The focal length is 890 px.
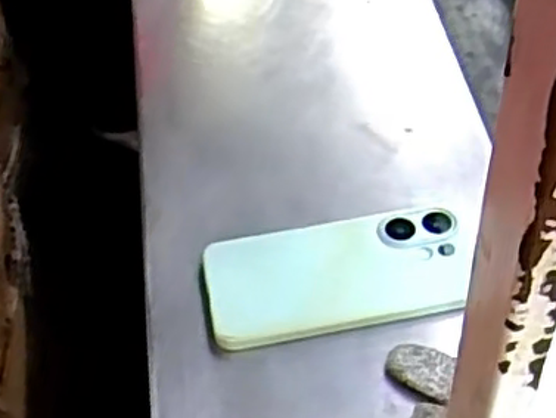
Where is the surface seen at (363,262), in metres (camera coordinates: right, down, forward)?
(0.051, 0.032, 0.536)

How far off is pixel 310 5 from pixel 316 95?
0.317 feet

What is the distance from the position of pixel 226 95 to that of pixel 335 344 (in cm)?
25.9

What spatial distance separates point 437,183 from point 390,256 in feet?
0.208

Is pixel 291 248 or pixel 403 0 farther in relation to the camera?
pixel 403 0

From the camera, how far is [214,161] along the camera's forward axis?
0.648 m

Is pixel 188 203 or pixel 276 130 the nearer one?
pixel 188 203

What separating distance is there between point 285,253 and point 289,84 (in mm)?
195

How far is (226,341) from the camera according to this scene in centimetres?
51.1

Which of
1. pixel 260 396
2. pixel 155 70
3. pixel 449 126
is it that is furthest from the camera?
pixel 155 70

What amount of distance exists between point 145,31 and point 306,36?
0.425ft

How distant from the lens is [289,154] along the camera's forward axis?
2.086 ft

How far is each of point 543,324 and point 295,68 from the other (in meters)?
0.442

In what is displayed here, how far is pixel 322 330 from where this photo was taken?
51.1cm

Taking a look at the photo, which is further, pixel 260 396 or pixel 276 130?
pixel 276 130

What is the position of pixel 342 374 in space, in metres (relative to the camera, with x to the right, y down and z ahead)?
(0.036, 0.093, 0.497)

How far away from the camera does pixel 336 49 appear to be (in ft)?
2.354

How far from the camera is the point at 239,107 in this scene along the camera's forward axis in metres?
0.689

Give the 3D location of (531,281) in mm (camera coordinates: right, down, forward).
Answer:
(80, 23, 277)

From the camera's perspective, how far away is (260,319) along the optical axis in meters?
0.509

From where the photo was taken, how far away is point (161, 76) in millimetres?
702

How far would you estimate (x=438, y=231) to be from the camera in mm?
550

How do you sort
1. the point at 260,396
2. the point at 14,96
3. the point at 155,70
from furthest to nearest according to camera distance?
1. the point at 14,96
2. the point at 155,70
3. the point at 260,396
